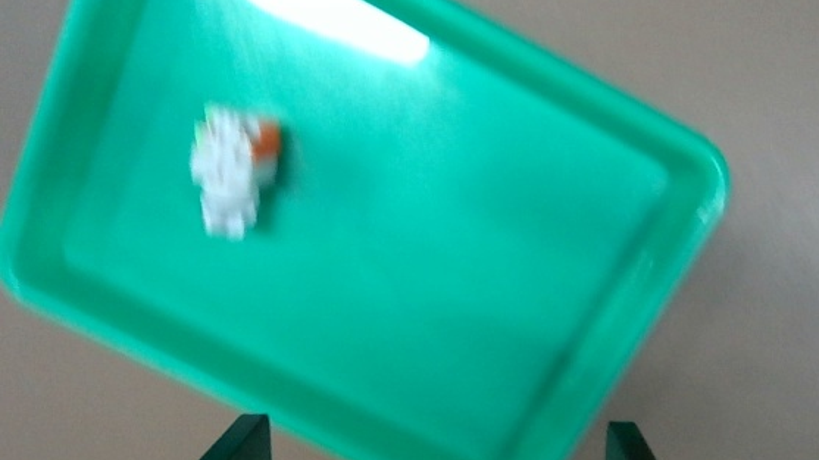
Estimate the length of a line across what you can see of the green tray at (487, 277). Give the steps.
Physical size ~ 33.6 cm
Opposite edges: (54, 51), (630, 358)
Size in the image = sqrt((630 - 54)**2 + (358 - 51)**2) = 653 px
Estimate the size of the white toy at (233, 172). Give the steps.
Physical size ~ 6.8 cm
Opposite edges: (222, 237), (244, 111)
Size in the image = sqrt((244 - 222)**2 + (237 - 111)**2) = 128 px
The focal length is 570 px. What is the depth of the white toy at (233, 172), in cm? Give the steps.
Distance from the camera = focal length * physical size / size in the image = 570 * 6.8 / 128 = 30.3 cm
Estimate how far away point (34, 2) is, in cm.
30.1
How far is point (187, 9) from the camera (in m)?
0.299
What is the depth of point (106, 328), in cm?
32.3
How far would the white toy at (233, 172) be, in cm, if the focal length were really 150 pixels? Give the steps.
Distance from the camera = focal length * physical size / size in the image = 150 * 6.8 / 128 = 8.0 cm
